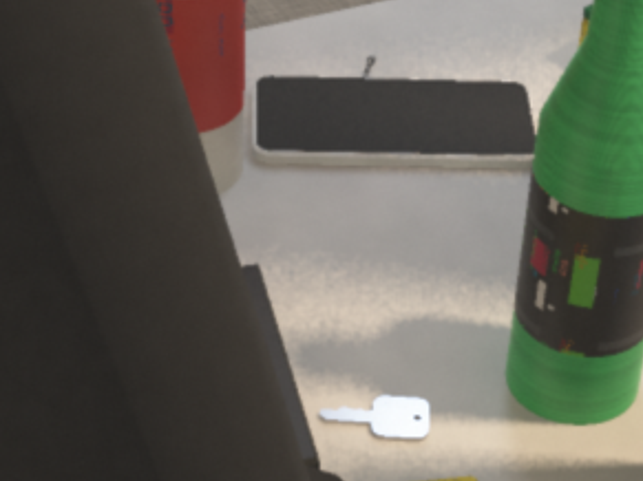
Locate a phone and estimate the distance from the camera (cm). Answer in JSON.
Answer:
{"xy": [392, 122], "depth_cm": 98.2}

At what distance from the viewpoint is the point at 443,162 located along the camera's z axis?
37.90 inches

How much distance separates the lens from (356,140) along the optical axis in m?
0.968

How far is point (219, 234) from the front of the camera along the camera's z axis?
1.221 feet

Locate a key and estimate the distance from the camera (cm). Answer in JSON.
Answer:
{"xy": [387, 418], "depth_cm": 81.9}

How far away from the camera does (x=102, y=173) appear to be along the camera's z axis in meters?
0.333
